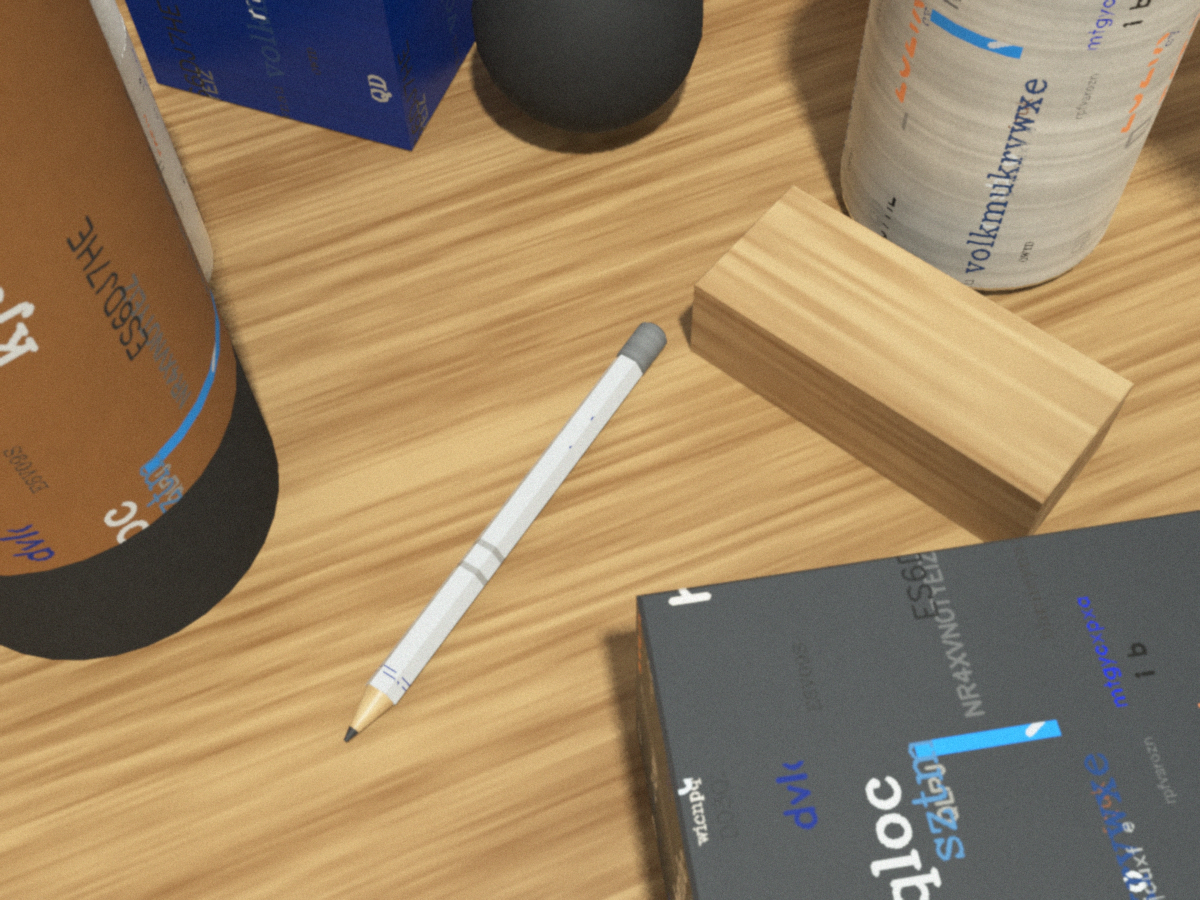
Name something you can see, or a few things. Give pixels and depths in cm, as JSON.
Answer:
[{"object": "pencil", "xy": [506, 528], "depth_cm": 29.9}]

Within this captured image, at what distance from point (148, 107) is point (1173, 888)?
243mm

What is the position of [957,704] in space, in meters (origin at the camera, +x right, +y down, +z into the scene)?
(0.055, 0.039, 0.219)

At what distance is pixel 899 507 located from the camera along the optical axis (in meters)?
0.308

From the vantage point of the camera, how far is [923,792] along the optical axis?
212 millimetres

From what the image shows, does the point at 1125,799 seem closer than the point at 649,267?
Yes

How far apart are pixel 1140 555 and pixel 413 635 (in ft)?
0.455

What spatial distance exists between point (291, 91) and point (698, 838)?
231 millimetres

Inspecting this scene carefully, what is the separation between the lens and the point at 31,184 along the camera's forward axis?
196mm

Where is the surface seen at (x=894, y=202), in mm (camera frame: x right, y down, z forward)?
(67, -56, 323)

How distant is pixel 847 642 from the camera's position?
8.86 inches

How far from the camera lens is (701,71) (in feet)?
1.236

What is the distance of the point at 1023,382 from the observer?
11.55 inches

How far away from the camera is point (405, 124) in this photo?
355 mm

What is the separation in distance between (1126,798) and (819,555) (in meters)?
0.101

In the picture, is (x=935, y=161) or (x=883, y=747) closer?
(x=883, y=747)

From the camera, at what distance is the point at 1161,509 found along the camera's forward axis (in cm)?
30.6

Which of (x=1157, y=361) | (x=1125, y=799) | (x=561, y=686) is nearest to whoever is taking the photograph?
(x=1125, y=799)
